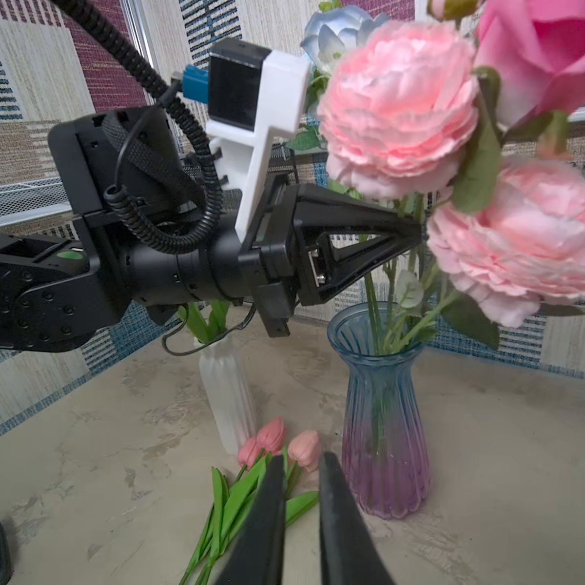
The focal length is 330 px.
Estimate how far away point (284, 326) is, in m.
0.21
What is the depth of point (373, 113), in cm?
13.7
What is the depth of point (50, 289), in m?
0.21
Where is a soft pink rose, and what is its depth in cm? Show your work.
Location: (524, 252)
Edges: (494, 193), (571, 303)
Size in pixels = √((571 - 494)² + (303 - 193)²) = 134 px
Real size ≈ 5.6 cm
Depth = focal length · real size / size in pixels = 330 · 5.6 / 134 = 13.8 cm
